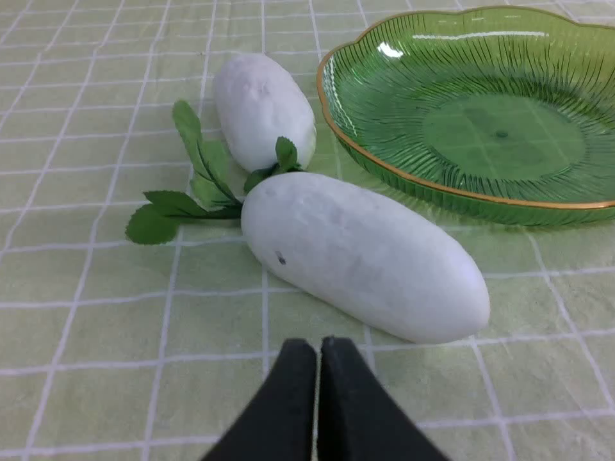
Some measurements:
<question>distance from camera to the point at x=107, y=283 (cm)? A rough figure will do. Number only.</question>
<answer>30</answer>
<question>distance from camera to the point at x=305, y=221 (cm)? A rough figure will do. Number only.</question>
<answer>26</answer>
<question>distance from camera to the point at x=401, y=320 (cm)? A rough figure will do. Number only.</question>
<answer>25</answer>
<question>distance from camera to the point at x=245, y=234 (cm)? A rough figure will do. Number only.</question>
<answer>29</answer>
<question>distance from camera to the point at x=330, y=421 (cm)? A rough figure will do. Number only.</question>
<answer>9</answer>
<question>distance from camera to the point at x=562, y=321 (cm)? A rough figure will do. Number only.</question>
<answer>28</answer>
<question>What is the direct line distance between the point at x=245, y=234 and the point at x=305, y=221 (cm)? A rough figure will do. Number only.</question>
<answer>4</answer>
